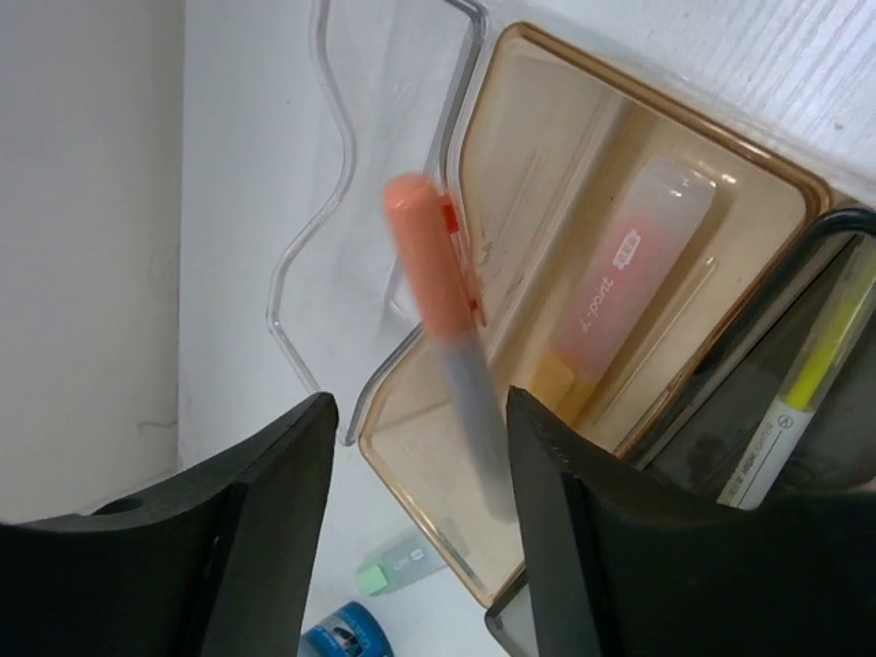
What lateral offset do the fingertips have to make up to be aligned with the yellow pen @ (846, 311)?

105mm to the right

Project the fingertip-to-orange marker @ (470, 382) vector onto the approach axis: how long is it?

about 17mm

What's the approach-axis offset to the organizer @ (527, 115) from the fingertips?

about 55mm

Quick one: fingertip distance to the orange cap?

about 36mm

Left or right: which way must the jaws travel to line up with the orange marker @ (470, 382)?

right

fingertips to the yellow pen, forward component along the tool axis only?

about 7mm

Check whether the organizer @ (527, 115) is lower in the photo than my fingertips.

no

